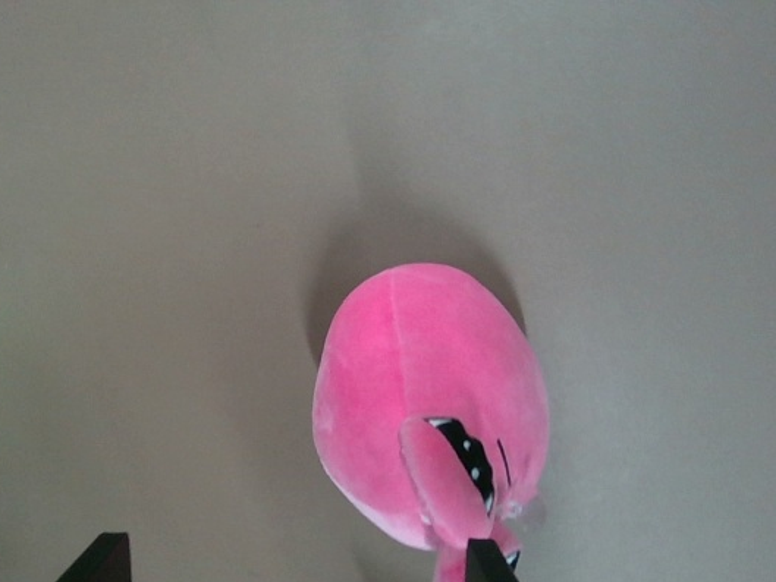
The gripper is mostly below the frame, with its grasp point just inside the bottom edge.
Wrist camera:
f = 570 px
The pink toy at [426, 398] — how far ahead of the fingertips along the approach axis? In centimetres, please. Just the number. 12.8
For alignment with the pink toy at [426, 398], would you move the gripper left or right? right
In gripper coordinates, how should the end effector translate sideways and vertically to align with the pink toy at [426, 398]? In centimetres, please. right by 5.7, then up by 3.1
